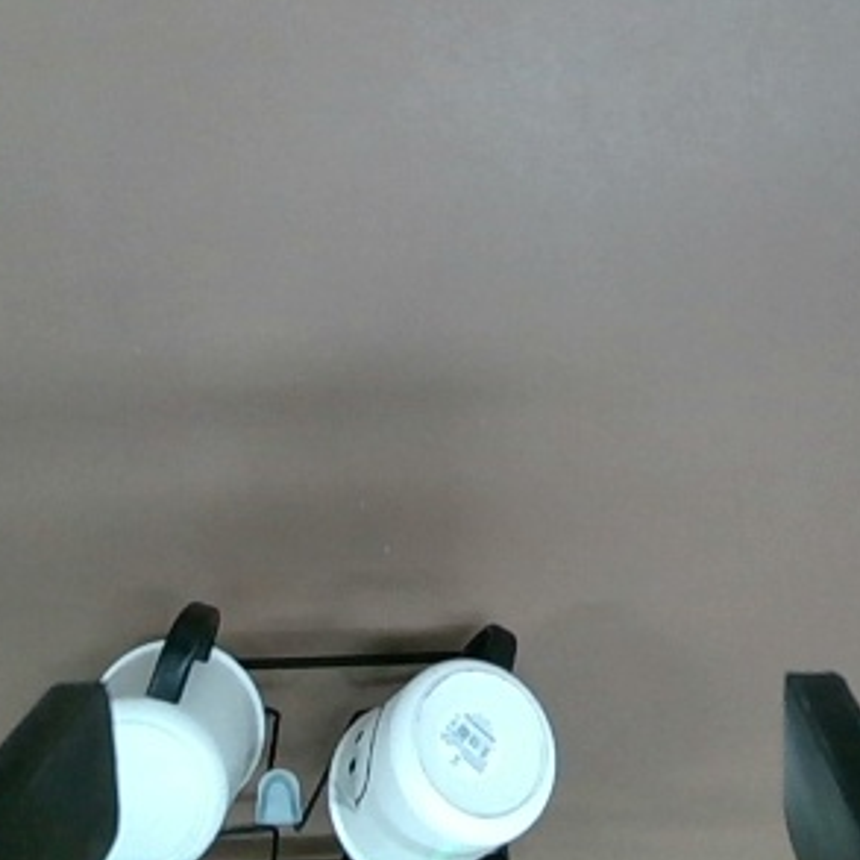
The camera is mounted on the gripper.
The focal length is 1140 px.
What does the cup located at (444, 770) measure lengthwise, in centimetres? A rough figure will do. Format: JSON
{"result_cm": 12}
What's the cup located at (444, 770)'s width, in centimetres? A rough figure will do. Format: JSON
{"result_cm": 8}
